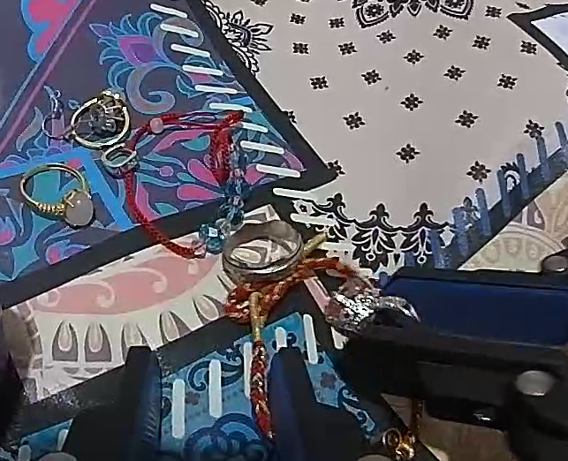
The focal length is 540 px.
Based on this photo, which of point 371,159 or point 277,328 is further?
point 371,159

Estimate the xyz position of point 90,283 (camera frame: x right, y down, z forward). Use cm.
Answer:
(-4.9, 1.3, 13.1)

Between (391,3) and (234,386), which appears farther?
(391,3)

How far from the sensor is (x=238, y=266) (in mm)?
146

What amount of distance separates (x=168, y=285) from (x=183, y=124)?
0.200 feet

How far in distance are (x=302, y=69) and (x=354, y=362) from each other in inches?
4.72

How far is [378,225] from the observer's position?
170 millimetres

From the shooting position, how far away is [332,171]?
18.1cm

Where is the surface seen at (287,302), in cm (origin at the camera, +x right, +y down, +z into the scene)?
(0.1, 1.9, 14.7)

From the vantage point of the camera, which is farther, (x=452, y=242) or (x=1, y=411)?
(x=452, y=242)

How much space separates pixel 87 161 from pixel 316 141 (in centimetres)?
7.8

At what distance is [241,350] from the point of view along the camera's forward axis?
0.131m

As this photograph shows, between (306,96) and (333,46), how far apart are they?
1.20 inches

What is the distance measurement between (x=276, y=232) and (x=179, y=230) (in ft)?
0.094

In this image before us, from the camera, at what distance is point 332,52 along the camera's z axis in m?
0.208

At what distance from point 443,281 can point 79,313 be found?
0.093 meters

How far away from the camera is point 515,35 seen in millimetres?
186

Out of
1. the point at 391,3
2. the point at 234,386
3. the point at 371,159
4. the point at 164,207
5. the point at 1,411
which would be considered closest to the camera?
the point at 1,411

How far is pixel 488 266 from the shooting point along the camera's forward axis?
0.519 ft

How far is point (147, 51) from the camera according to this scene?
183 mm

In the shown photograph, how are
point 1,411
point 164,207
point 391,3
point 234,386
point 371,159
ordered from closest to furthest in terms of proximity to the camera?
point 1,411, point 234,386, point 164,207, point 371,159, point 391,3

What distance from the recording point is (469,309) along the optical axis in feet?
0.438

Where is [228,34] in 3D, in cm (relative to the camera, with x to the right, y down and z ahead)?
(-2.1, -7.7, 20.3)
